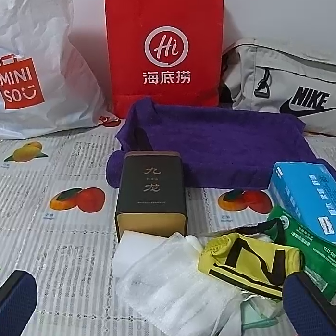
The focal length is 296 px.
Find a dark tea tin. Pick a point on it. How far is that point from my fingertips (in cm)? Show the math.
Where the fingertips would meet: at (159, 266), depth ≈ 13.1 cm
Dark tea tin: at (151, 192), depth ≈ 34.1 cm
Forward = object depth − fingertip depth = 34.1 − 13.1 = 21.0 cm
Right of the fingertips ≈ -1.0 cm
Down from the fingertips ≈ -3.2 cm
Straight-line distance = √(forward² + right² + down²) = √(21.0² + (-1.0)² + (-3.2)²) = 21.3 cm
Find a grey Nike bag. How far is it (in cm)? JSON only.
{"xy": [295, 92], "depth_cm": 55.0}
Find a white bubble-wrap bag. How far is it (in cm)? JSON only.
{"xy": [179, 293], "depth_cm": 28.3}
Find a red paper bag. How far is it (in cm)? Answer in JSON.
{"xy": [165, 42], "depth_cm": 51.8}
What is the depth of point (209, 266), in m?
0.266
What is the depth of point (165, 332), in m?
0.266
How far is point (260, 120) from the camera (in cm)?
57.9
